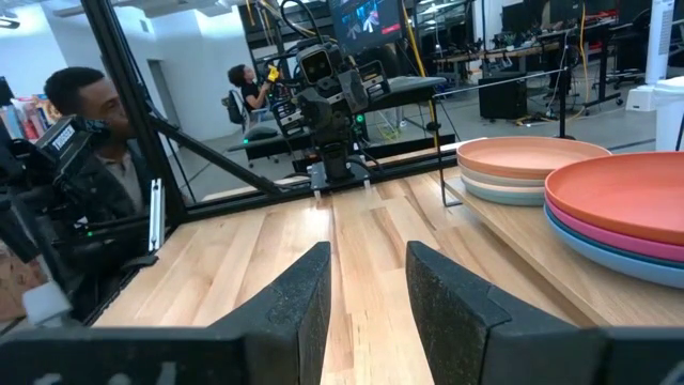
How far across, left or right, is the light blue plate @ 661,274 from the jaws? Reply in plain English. Roughly 21.1 cm to the right for the light blue plate @ 661,274.
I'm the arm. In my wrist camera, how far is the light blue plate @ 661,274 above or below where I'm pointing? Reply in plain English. It's 8.0 cm down.
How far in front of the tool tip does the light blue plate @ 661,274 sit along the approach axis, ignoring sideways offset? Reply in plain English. That'd be 10.9 cm.
